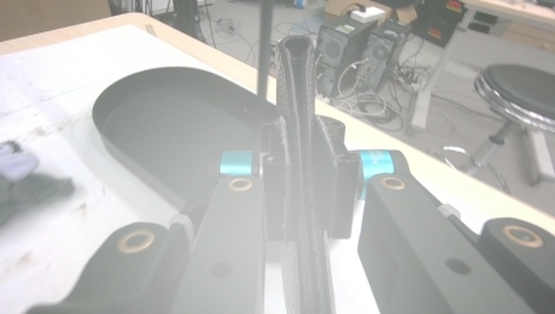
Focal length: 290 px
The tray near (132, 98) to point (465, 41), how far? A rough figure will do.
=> ~168 centimetres
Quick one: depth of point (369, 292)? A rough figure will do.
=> ~22 centimetres
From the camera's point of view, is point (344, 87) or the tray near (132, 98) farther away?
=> point (344, 87)
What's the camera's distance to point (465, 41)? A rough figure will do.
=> ~145 centimetres
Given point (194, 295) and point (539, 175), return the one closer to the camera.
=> point (194, 295)
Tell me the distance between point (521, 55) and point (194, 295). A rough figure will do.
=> ~186 centimetres
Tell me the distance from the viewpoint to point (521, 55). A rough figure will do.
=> ~137 centimetres
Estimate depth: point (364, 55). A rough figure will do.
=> ~155 centimetres
